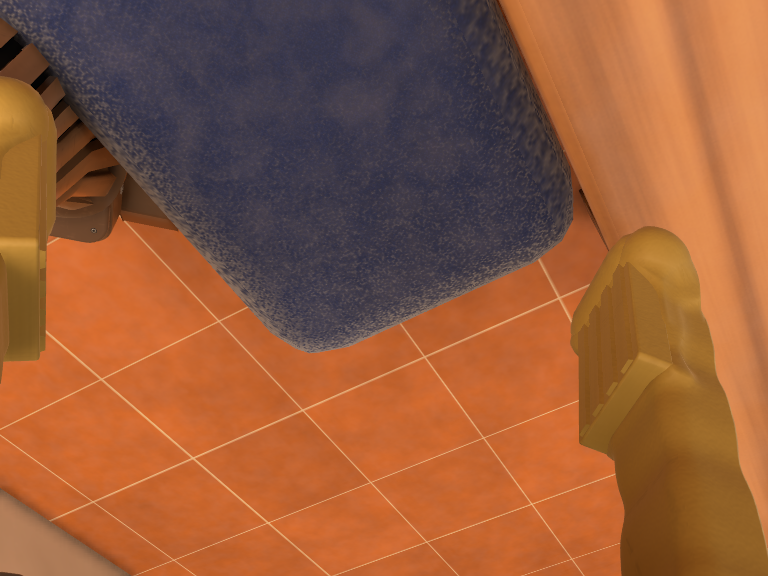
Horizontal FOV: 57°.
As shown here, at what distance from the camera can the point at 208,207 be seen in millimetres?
783

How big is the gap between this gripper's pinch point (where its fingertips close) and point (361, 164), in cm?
63.5

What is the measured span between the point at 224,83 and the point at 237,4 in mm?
78

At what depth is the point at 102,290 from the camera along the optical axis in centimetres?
133.5

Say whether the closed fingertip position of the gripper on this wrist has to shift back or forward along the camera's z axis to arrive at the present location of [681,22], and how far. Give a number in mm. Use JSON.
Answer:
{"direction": "forward", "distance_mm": 228}

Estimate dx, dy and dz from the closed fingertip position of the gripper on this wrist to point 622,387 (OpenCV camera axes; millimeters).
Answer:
(45, 28, -23)

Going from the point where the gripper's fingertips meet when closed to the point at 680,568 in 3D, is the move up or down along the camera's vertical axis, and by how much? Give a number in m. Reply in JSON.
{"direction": "down", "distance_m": 0.045}

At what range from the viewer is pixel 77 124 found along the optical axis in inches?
31.46

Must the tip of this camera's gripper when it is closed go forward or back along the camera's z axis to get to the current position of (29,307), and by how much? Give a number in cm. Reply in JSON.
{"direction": "back", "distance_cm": 3.9}

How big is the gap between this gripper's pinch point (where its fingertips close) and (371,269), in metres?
0.708

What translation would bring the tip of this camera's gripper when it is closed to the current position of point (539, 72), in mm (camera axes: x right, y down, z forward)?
(91, -103, 247)

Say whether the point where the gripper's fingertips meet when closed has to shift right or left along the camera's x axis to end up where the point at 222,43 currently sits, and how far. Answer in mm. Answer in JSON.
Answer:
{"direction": "left", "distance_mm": 145}

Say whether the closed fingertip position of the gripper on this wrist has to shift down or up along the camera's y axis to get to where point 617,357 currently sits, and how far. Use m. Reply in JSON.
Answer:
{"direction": "down", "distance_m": 0.024}

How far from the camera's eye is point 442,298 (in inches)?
35.04

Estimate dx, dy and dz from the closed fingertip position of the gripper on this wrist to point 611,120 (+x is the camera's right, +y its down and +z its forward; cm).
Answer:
(13.3, -8.0, 25.9)

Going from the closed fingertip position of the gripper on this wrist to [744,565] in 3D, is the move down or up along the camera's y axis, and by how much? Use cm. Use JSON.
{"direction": "down", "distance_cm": 4.5}

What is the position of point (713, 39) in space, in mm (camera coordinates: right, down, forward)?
(171, -129, 369)

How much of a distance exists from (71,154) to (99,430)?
0.948 metres

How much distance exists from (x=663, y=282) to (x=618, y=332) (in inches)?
0.60

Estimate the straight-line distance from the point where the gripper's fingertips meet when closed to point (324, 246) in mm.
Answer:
688
